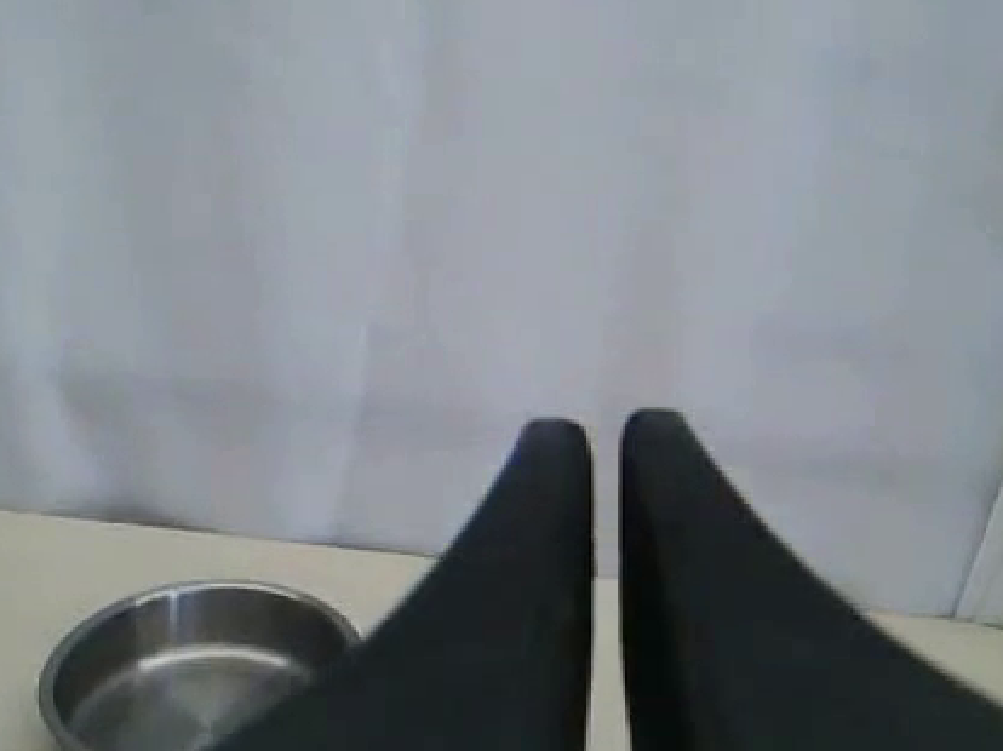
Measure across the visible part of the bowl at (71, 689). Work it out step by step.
Physical size ≈ 17.5 cm
Edges: (54, 741), (297, 591)
Size in the image = √((297 − 54)² + (741 − 591)²) = 286 px
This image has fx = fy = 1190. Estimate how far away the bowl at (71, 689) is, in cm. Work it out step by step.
Depth = focal length × physical size / size in the image = 1190 × 17.5 / 286 = 72.8 cm
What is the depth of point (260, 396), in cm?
88.7
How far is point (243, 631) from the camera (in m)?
0.773
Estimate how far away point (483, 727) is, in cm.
6.3
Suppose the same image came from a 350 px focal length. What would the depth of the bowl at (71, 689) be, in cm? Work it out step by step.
Depth = focal length × physical size / size in the image = 350 × 17.5 / 286 = 21.4 cm
